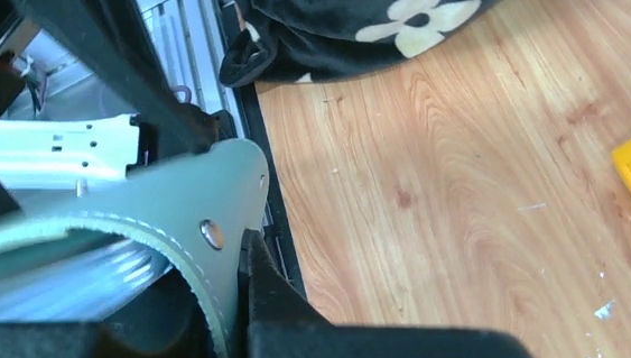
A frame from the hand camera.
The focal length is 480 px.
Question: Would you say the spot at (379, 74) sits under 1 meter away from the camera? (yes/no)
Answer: Yes.

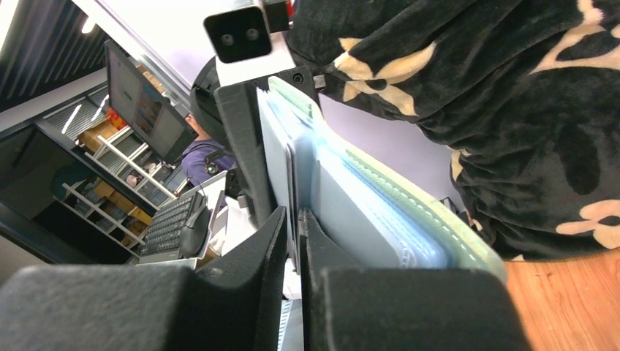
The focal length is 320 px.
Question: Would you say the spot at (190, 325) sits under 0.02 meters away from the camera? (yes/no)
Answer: No.

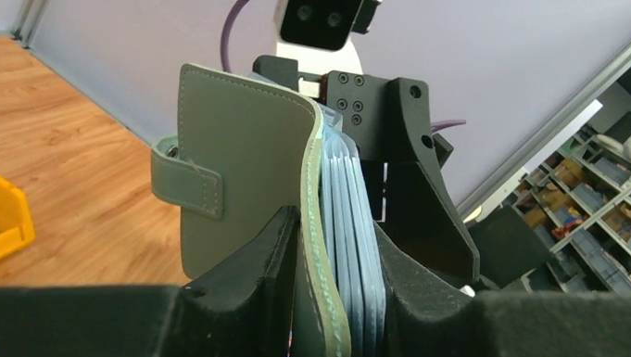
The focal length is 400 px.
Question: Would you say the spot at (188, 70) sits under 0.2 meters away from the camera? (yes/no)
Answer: Yes.

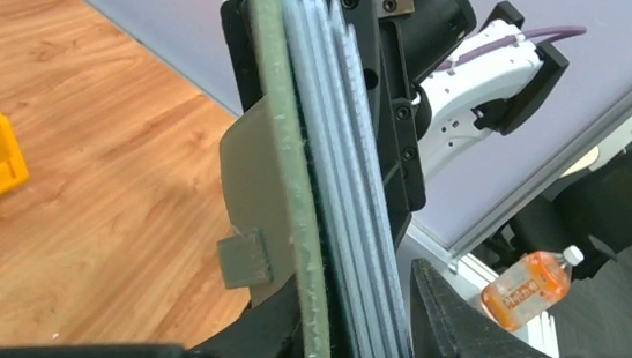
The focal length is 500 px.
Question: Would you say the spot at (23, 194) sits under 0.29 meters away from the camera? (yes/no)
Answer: No.

